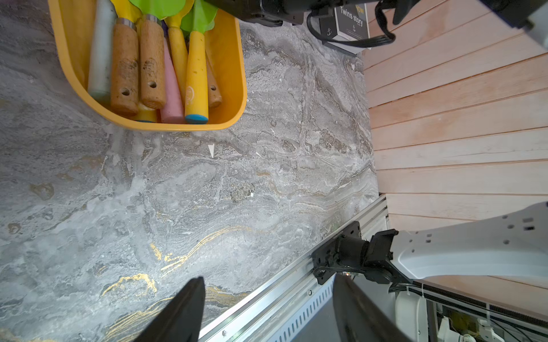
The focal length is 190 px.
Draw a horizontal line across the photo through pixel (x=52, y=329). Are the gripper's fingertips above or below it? above
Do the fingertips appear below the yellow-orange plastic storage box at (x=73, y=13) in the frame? yes
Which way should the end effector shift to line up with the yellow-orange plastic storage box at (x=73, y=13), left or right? left
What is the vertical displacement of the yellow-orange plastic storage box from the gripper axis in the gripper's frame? 14 cm up
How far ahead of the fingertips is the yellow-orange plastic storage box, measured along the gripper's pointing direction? 17 cm
